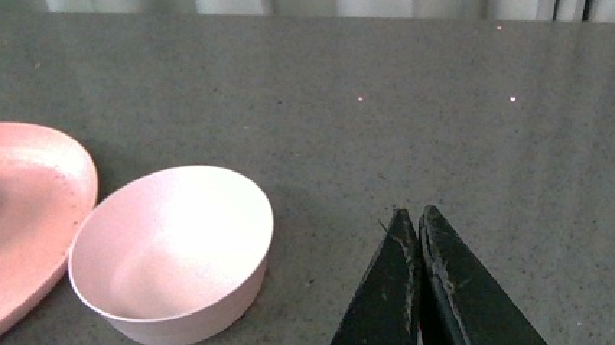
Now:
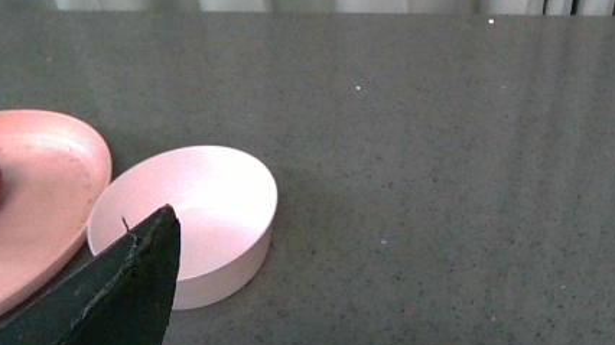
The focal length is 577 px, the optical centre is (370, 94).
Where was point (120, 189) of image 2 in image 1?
[105, 215]
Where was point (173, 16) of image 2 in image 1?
[169, 19]
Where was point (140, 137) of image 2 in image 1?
[131, 151]
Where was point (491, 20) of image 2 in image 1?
[499, 27]
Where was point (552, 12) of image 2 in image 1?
[563, 17]
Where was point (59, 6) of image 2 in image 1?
[50, 7]
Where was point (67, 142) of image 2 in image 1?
[52, 157]
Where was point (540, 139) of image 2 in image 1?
[552, 156]
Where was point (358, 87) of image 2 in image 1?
[361, 98]
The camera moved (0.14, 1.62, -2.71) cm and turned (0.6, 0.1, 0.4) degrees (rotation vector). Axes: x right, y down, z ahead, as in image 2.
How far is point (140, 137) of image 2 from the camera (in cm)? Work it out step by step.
Match in image 1: (131, 151)
Lens distortion: small
Corrected for the turn = (131, 151) rotated by (-0.6, -0.1, -0.4) degrees = (130, 159)
Parallax in y = 159 - 137 = 22 px
Pixels from centre = 159 - 94 = 65 px
Depth = (focal length * move down - pixels from centre * move ahead) / parallax = (577 * 1.62 - 65 * (-2.71)) / 22 = (934.74 - (-176.15)) / 22 = 1110.89 / 22 = 50.5 cm
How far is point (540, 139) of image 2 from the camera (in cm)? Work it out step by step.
Match in image 1: (552, 156)
Lens distortion: small
Corrected for the turn = (552, 156) rotated by (-0.6, -0.1, -0.4) degrees = (552, 161)
Parallax in y = 161 - 139 = 22 px
Pixels from centre = 161 - 94 = 67 px
Depth = (focal length * move down - pixels from centre * move ahead) / parallax = (577 * 1.62 - 67 * (-2.71)) / 22 = (934.74 - (-181.57)) / 22 = 1116.31 / 22 = 50.7 cm
